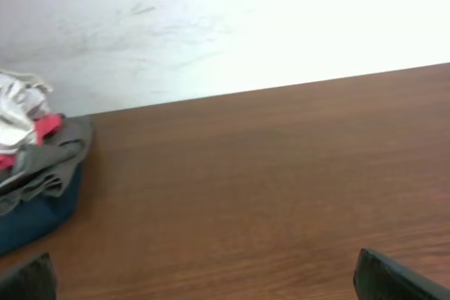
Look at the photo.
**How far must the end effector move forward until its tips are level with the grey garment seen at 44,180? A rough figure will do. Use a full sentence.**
The forward distance from the fingertips along the gripper's pointing direction to the grey garment seen at 44,180 is 21 centimeters.

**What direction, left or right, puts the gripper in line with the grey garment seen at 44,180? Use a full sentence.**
To reach the grey garment seen at 44,180, the hand has to go left.

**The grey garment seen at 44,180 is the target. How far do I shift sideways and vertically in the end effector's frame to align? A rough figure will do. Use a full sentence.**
To line the gripper up with the grey garment seen at 44,180 in its own frame, it should move 17 centimeters to the left and 9 centimeters down.

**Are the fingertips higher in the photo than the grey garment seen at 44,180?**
No.

